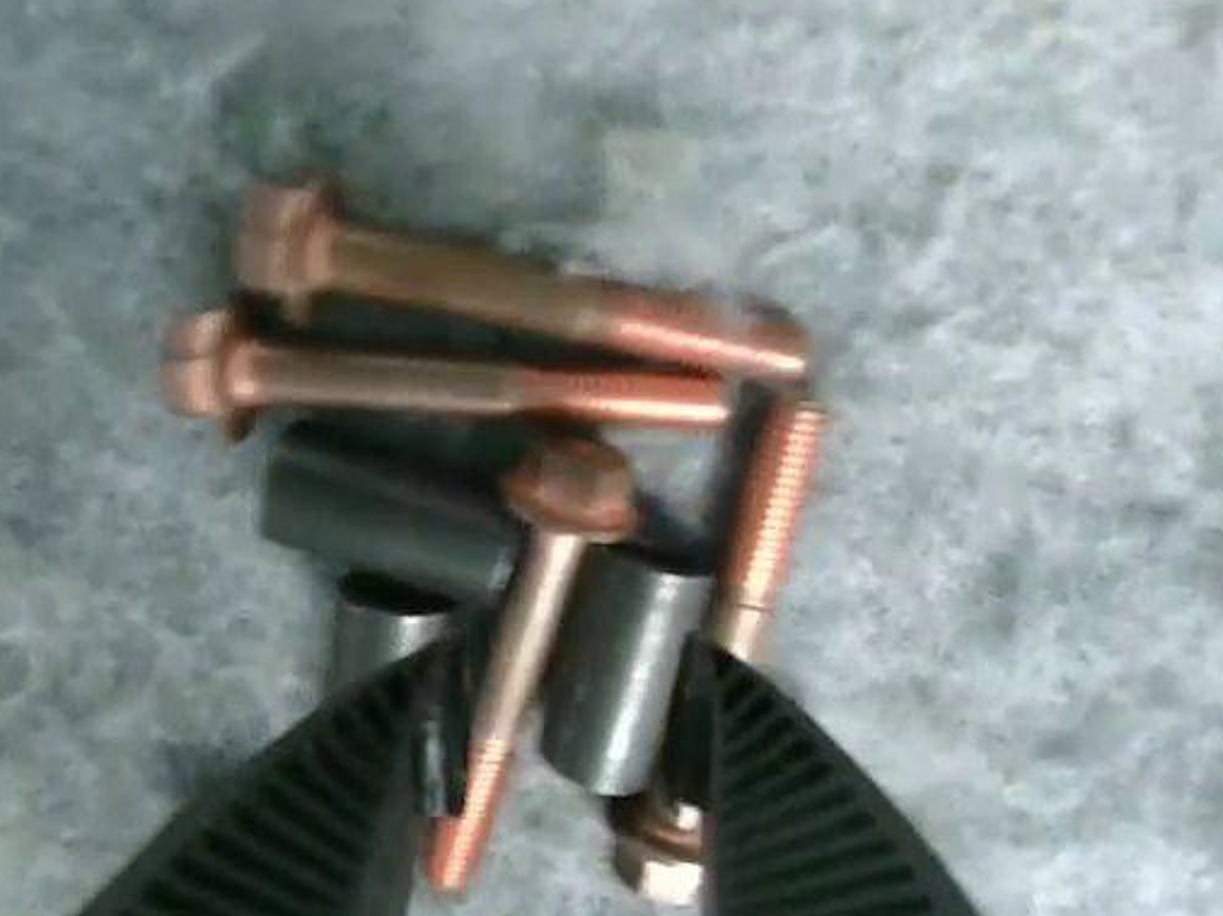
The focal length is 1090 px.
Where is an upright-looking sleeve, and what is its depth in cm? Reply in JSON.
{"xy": [622, 673], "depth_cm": 14.8}
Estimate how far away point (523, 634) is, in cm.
15.1
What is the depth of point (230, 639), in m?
0.17
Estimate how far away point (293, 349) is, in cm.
14.6
